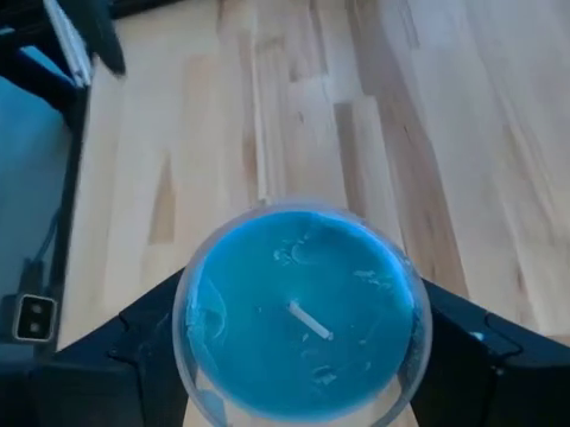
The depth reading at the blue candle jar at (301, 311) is 7.7 centimetres.
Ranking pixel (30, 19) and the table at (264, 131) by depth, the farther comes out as pixel (30, 19).
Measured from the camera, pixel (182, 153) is 44.0 centimetres away.
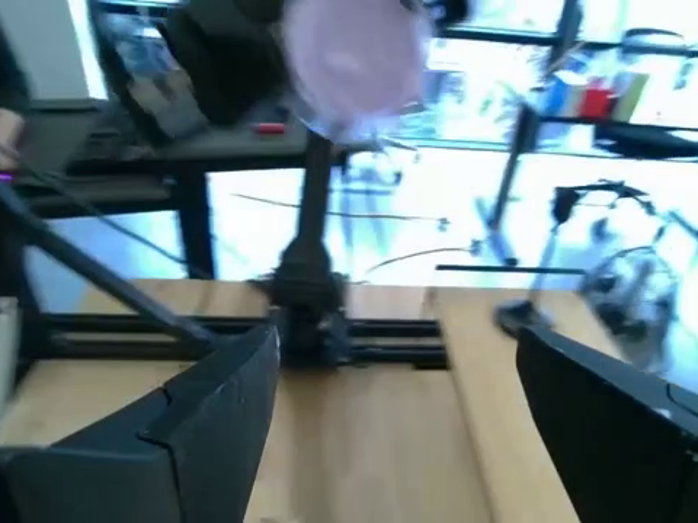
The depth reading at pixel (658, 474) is 6.3 centimetres.
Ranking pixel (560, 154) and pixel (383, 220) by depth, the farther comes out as pixel (560, 154).
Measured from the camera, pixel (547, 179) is 346.9 centimetres away.
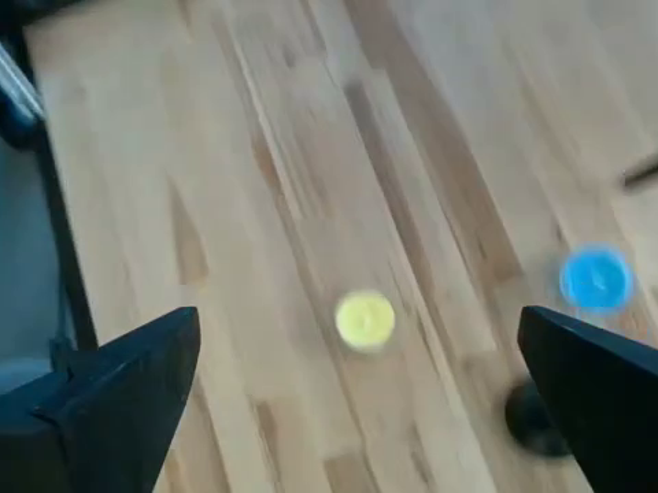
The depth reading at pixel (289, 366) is 40.6 centimetres.
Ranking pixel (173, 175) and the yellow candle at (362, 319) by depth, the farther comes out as pixel (173, 175).
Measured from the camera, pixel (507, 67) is 41.2 centimetres away.
